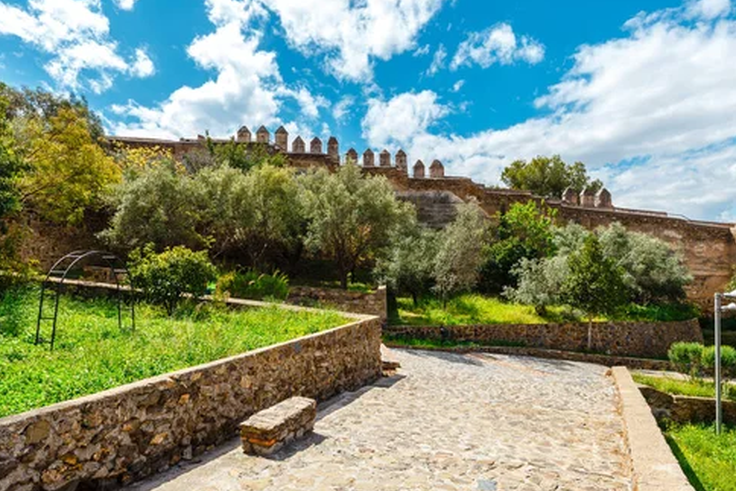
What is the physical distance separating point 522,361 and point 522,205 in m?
15.8

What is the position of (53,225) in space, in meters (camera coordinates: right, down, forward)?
(-14.06, -0.89, 19.20)

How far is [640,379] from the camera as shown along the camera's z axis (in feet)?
41.7

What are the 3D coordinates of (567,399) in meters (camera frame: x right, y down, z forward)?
(4.21, 3.25, 9.76)

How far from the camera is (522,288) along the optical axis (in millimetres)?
21296

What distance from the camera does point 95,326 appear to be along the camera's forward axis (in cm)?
745

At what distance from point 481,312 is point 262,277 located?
948 centimetres

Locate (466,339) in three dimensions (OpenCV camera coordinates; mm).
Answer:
(3781, 3661, 17674)

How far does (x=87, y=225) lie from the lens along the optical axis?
20.6m

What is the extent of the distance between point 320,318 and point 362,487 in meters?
5.16

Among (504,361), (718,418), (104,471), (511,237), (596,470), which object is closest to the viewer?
(104,471)

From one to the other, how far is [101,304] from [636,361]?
19093 millimetres

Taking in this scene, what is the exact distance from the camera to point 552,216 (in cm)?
3068

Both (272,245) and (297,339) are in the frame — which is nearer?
(297,339)

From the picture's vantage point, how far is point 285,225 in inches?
751

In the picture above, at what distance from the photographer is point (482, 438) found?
6.20m

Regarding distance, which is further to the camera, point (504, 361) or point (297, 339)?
point (504, 361)

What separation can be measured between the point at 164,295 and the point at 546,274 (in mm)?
16785

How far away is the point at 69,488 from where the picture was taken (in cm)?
369

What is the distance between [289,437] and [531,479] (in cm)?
275

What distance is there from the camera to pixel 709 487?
259 inches

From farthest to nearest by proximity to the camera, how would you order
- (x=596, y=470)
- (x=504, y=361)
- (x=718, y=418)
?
(x=504, y=361) → (x=718, y=418) → (x=596, y=470)

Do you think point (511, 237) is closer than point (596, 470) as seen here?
No
